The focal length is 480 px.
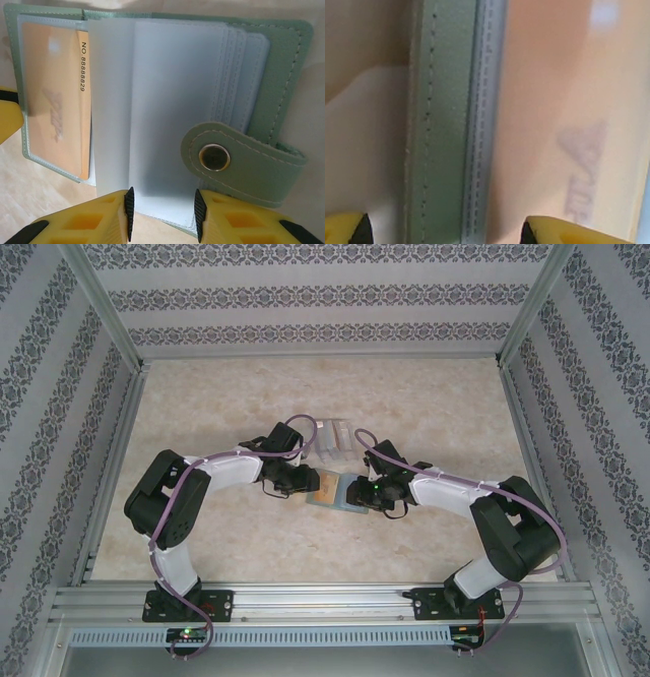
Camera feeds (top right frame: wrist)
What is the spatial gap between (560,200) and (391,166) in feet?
0.134

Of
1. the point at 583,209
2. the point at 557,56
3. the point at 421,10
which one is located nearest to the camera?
the point at 421,10

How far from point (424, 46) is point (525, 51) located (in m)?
0.022

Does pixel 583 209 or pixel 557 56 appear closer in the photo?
pixel 557 56

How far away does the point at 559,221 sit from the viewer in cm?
9.0

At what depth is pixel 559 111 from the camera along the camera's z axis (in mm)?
104

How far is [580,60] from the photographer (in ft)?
0.338

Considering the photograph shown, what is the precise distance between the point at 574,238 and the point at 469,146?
2.4 centimetres

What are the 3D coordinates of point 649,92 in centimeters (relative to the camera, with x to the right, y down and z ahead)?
(4.1, -0.8, 12.6)

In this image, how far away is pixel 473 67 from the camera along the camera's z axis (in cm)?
8.6

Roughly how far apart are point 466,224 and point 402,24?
0.041 m

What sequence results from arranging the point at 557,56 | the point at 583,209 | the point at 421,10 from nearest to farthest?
the point at 421,10, the point at 557,56, the point at 583,209

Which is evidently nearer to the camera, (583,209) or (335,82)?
(335,82)

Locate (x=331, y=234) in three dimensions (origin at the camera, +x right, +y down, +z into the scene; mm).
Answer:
(-26, 19, 81)

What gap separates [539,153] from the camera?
10.4 centimetres

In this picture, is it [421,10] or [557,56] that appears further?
[557,56]

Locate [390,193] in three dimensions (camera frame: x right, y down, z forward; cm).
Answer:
(-2.0, 1.4, 9.9)

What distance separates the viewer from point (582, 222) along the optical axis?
0.406ft

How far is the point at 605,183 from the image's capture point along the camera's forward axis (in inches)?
4.93

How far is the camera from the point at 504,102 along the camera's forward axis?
3.67 inches

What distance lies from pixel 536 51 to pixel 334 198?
4.8cm

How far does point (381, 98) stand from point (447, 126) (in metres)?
0.014

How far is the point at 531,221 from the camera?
9.1cm
